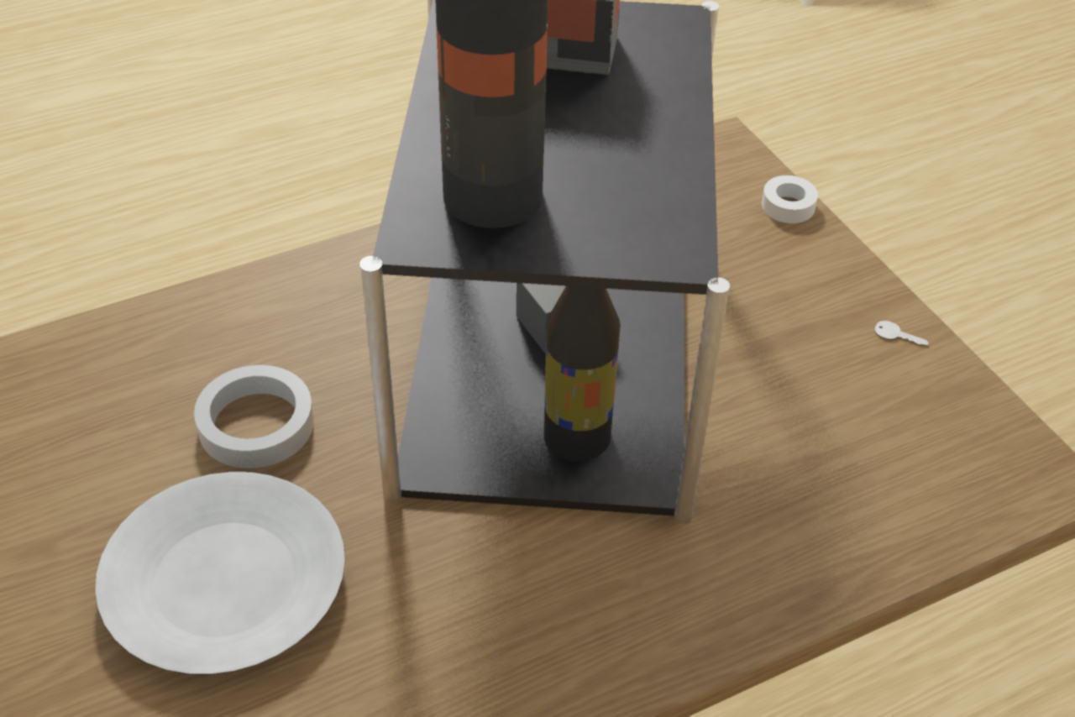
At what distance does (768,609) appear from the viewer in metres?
1.108

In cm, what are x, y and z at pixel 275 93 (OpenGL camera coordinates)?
(-53.0, 53.5, -277.7)

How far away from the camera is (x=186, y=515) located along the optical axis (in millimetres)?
1151

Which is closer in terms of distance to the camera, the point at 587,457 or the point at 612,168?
the point at 612,168

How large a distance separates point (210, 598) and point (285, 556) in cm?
6.9

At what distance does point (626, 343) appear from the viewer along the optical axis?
1302 mm

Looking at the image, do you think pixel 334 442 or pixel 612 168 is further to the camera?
pixel 334 442

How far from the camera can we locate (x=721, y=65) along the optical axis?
287.7cm

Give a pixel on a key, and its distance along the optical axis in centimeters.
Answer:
(894, 332), 133.0 centimeters

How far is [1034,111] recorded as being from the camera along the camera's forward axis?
9.125 ft

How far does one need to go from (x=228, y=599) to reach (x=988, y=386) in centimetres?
71.5

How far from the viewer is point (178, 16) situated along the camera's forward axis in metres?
2.970

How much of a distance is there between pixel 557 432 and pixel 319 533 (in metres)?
0.218

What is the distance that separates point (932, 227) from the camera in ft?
8.271

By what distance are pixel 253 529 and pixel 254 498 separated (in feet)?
0.090

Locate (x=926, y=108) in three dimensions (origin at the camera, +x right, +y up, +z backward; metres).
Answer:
(0.788, 0.506, -2.781)

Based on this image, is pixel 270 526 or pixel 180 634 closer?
pixel 180 634

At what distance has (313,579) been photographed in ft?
3.630
